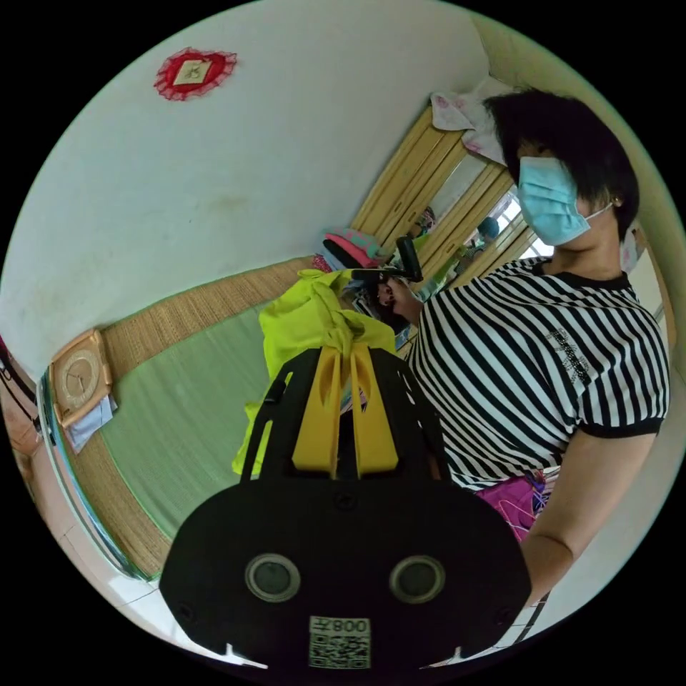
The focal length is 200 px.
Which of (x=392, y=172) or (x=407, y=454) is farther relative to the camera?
(x=392, y=172)

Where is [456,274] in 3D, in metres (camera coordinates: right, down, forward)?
(0.974, -0.646, 1.531)

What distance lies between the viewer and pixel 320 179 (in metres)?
0.970

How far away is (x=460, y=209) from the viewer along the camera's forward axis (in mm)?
1229

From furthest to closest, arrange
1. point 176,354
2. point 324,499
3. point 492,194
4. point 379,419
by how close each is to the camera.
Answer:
point 492,194, point 176,354, point 379,419, point 324,499

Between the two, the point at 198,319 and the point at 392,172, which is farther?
the point at 392,172

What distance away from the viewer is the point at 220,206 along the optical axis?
694mm

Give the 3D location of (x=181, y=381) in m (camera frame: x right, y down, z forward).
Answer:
(-0.719, 0.141, 0.699)

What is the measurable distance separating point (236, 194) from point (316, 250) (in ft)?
3.253

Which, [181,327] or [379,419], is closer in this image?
[379,419]

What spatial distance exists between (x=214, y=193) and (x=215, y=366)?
0.798 m

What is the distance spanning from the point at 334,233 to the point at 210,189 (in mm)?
995

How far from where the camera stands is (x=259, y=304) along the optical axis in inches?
44.11

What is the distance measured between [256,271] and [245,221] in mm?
407

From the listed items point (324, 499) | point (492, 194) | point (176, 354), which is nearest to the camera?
point (324, 499)

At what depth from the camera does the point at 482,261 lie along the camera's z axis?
52.25 inches

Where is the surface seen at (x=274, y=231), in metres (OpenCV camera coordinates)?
(-0.459, -0.751, 1.119)

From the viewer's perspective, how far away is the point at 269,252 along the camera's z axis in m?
1.263

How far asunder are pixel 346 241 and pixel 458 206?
0.980m

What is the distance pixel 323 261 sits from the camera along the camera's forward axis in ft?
4.839

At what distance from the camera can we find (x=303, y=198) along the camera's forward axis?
40.64 inches

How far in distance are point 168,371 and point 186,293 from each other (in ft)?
1.587

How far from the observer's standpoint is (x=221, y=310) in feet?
3.213
